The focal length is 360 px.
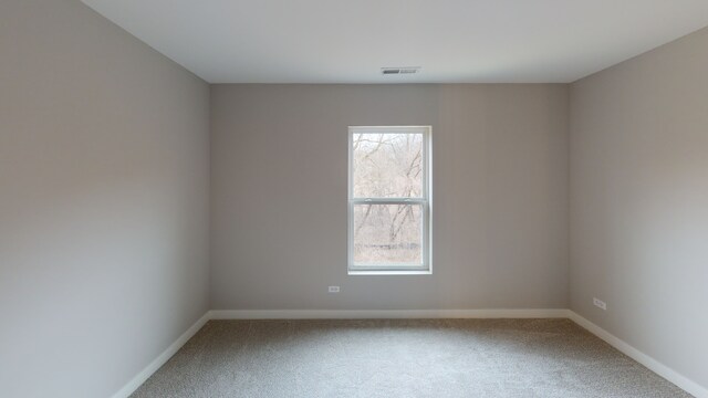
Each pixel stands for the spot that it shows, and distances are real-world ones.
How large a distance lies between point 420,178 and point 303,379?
2284mm

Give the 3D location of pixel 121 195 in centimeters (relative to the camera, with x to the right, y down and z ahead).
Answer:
(-156, -3, 239)

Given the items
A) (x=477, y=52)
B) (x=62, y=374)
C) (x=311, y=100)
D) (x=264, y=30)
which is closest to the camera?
(x=62, y=374)

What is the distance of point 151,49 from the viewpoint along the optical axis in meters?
2.72

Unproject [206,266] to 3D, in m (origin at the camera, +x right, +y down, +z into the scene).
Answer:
(-1.53, 0.71, 3.71)

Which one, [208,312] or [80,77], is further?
[208,312]

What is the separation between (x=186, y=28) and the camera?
237 centimetres

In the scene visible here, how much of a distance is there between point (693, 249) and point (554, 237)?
133 cm

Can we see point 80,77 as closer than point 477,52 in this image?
Yes

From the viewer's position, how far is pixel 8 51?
1.62 meters

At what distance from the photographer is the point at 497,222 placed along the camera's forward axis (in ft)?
12.4

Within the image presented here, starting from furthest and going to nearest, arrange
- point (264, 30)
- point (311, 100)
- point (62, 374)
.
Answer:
point (311, 100) → point (264, 30) → point (62, 374)

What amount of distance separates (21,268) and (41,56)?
3.41 feet

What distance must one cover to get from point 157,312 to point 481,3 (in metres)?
3.14

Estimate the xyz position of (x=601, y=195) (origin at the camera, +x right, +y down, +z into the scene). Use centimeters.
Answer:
(229, -4, 332)

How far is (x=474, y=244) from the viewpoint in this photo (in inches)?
149

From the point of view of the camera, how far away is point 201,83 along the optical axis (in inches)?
140

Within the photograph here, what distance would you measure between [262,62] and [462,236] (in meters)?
2.58

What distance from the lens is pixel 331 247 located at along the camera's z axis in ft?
12.4

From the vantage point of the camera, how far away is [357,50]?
9.07ft

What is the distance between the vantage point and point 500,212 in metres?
3.78

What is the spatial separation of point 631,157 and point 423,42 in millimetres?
1993

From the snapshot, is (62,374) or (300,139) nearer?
(62,374)
